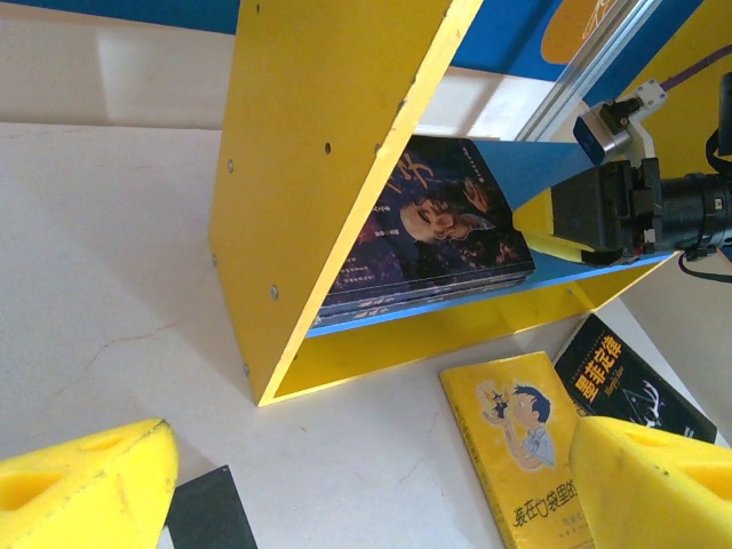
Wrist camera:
**Find the real distance, not the image one, between the point at (209, 65) and the point at (477, 475). I need it in cm.**
54.4 cm

**which is nearer, the point at (378, 296) or the point at (303, 247)**
the point at (303, 247)

**How much further from the camera does the point at (618, 324) appear to be than the point at (209, 65)? I need it in cm.**
13.0 cm

**Checking: how far is the point at (503, 424) from my camera right now? I need it in cm.**
47.1 cm

**From where this photo was taken, how far away is the point at (311, 315)? I need it in cm.**
28.9 cm

**What's the camera's distance to the point at (477, 475)? I need it in cm.**
44.3 cm

**Estimate, in the real 3D scene, the distance from the point at (618, 324) to the point at (311, 315). I need it in cm.**
55.5 cm

